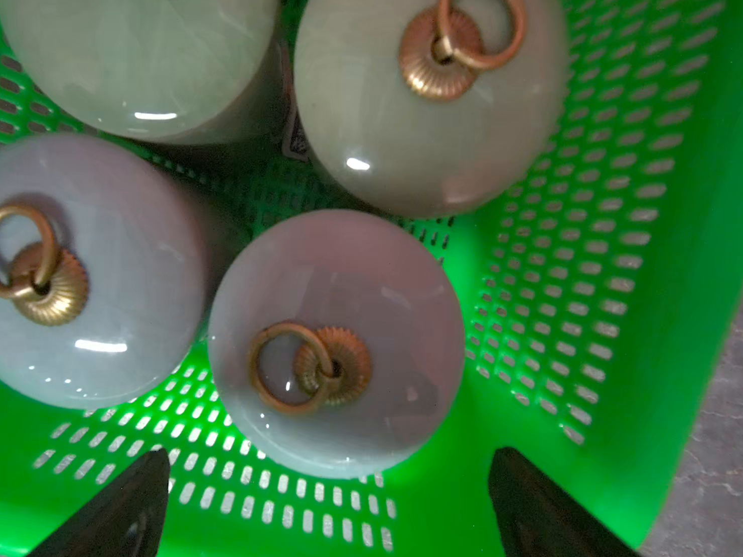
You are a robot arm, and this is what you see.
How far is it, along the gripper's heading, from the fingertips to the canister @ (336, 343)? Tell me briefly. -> Approx. 0.017 m.
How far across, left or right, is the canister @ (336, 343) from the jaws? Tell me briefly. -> Something like 0.003 m to the right.
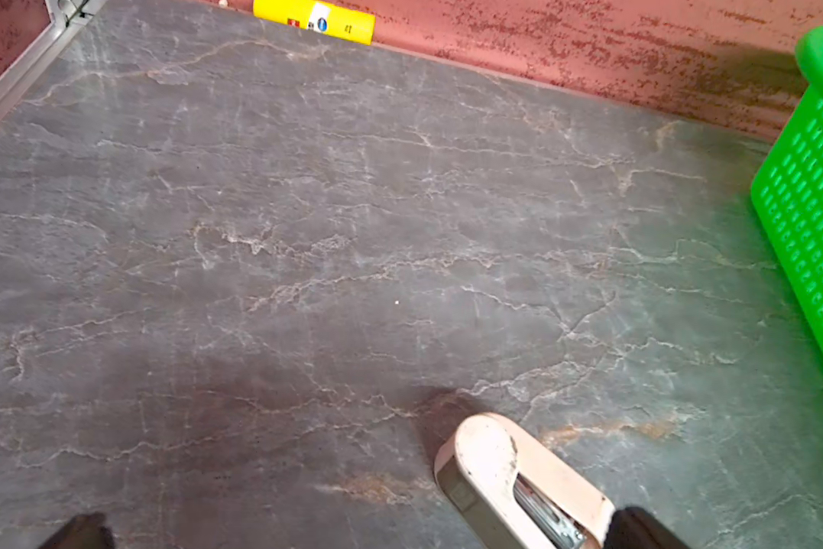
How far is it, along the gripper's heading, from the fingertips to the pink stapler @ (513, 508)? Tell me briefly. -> Approx. 0.064 m.
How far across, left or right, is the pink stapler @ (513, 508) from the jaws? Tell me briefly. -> Something like 0.056 m to the right.
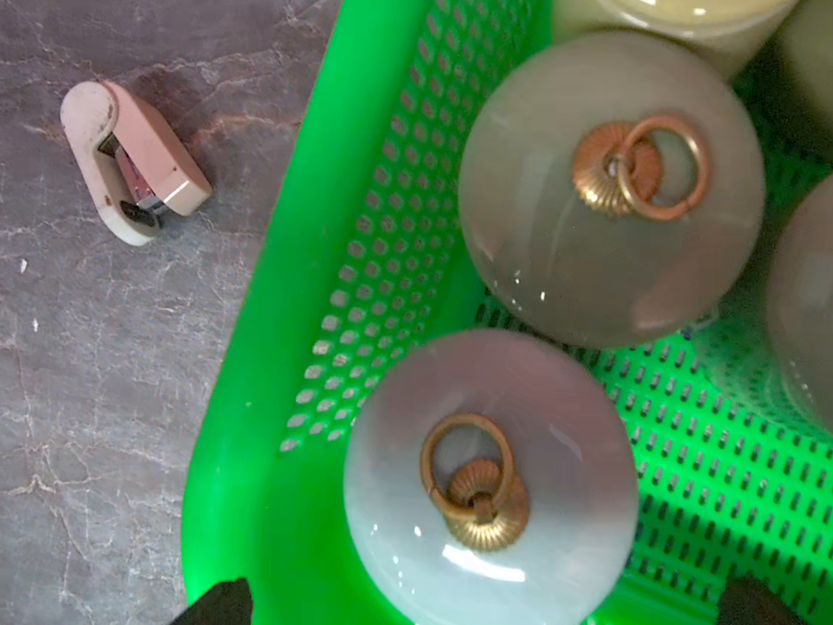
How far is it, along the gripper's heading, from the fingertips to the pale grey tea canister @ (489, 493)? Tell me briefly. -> Approx. 0.034 m.
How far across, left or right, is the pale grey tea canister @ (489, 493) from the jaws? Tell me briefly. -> Something like 0.003 m to the right.
